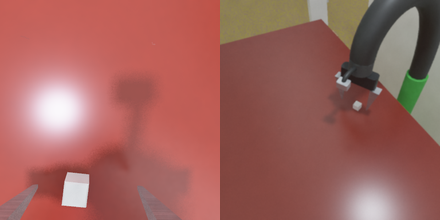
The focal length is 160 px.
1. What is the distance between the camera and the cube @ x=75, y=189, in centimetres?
15.4 cm
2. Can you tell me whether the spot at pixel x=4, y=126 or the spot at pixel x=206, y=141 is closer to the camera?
the spot at pixel x=4, y=126
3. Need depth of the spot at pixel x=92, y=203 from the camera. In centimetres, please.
18.1 cm
